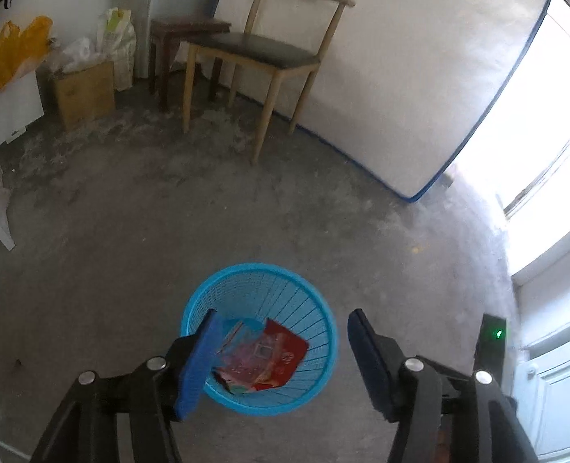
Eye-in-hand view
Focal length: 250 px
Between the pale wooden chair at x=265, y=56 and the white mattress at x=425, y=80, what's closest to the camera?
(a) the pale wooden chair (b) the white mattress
(a) the pale wooden chair
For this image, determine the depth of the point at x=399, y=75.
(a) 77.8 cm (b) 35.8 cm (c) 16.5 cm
(a) 77.8 cm
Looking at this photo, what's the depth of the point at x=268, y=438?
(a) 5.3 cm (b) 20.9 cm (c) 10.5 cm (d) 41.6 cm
(d) 41.6 cm
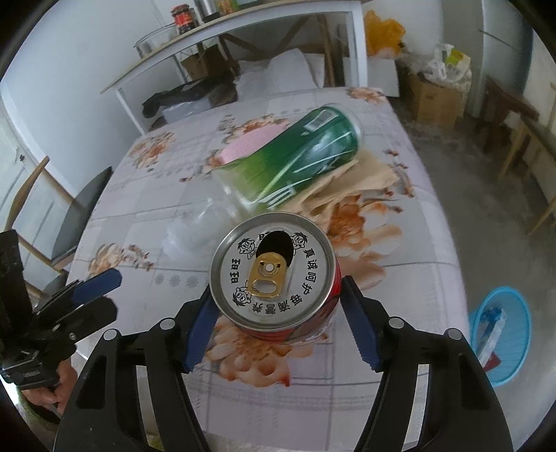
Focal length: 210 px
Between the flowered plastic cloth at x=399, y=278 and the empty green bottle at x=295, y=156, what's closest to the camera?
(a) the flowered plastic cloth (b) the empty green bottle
(a) the flowered plastic cloth
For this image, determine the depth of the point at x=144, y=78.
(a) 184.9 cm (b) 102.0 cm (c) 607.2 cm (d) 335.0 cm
(b) 102.0 cm
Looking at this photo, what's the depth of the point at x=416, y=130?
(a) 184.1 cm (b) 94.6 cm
(b) 94.6 cm
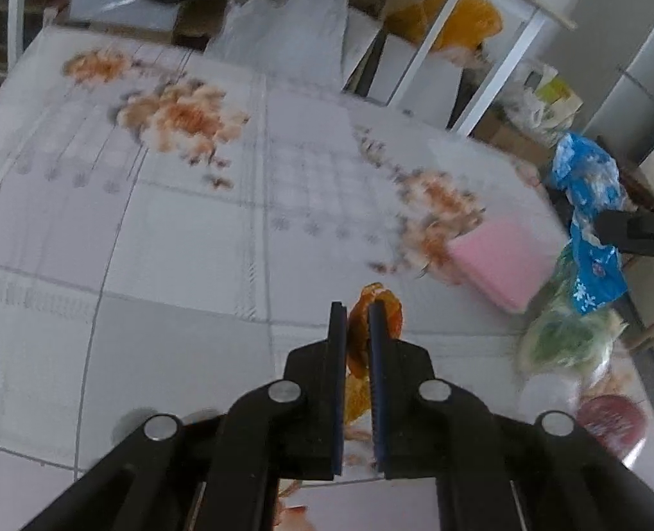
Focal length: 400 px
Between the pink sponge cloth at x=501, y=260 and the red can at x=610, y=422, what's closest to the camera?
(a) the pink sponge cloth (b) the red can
(b) the red can
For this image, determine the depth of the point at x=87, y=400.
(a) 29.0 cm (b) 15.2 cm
(b) 15.2 cm
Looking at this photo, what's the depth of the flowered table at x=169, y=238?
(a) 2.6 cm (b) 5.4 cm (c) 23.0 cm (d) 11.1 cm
(c) 23.0 cm
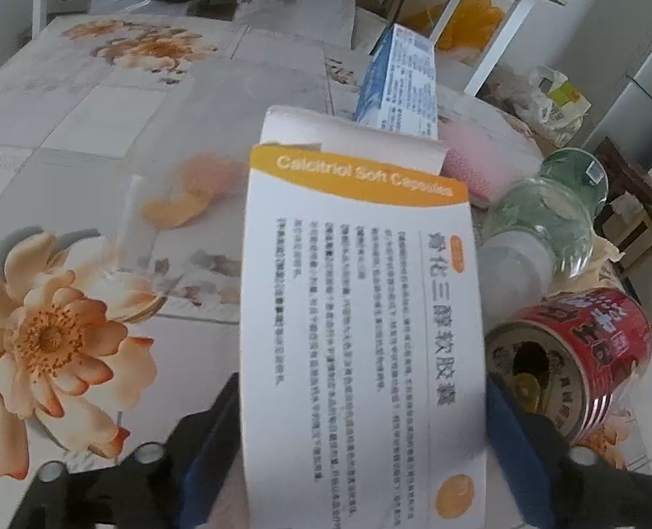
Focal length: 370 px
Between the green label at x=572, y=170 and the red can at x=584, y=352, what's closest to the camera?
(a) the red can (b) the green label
(a) the red can
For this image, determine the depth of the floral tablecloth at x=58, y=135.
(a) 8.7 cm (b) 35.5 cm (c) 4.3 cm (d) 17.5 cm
(d) 17.5 cm
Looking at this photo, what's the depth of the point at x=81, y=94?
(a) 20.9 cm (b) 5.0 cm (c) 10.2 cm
(a) 20.9 cm
